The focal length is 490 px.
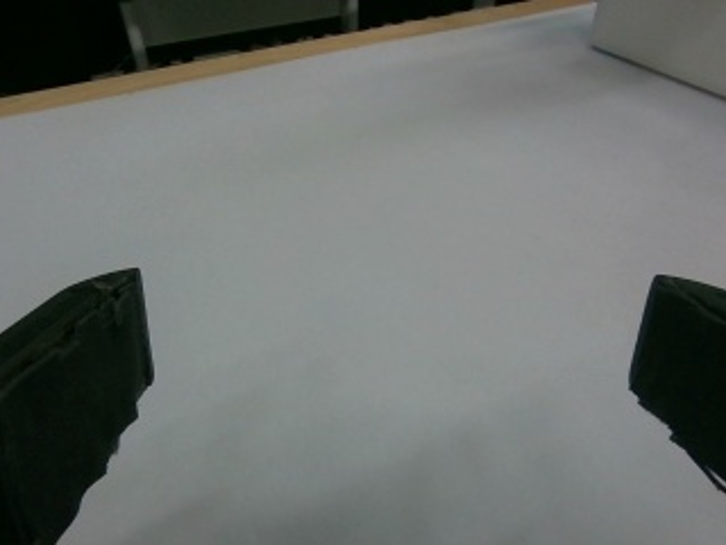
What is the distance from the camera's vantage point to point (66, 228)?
24.0cm

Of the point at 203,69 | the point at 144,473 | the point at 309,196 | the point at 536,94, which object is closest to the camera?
the point at 144,473

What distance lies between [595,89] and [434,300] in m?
0.275

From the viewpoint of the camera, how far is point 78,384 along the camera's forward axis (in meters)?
0.067

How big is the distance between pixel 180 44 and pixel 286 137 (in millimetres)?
1579

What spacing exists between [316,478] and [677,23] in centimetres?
42.6

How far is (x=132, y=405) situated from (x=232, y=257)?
151 mm

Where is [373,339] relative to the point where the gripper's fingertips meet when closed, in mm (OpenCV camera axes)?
(-2, 20, 83)

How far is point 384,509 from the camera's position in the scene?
147mm

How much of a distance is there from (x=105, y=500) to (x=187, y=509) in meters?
0.025

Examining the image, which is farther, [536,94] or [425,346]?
[536,94]

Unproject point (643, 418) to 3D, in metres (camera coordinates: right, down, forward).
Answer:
(0.097, 0.051, 0.174)

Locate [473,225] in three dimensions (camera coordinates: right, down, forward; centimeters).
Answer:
(5.6, -2.4, 25.3)

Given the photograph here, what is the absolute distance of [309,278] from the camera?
22.0cm

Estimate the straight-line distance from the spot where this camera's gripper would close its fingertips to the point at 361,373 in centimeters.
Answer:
7.7

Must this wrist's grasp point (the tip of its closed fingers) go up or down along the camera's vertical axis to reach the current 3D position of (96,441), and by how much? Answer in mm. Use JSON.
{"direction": "down", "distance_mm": 19}

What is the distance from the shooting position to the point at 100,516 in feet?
0.462

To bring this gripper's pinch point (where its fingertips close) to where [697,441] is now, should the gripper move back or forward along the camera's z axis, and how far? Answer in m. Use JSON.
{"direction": "back", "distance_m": 0.033}

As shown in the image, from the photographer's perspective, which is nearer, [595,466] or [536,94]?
[595,466]

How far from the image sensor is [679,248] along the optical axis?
24.5cm

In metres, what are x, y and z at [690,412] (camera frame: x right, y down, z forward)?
(0.053, 0.022, 0.081)

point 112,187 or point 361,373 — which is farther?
point 112,187

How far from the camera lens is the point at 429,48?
446 millimetres

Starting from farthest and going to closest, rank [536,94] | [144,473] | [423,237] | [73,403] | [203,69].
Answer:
[203,69], [536,94], [423,237], [144,473], [73,403]

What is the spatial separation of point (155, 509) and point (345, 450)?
0.060m

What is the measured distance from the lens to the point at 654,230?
256 millimetres

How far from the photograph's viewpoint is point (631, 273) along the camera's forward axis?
0.757ft
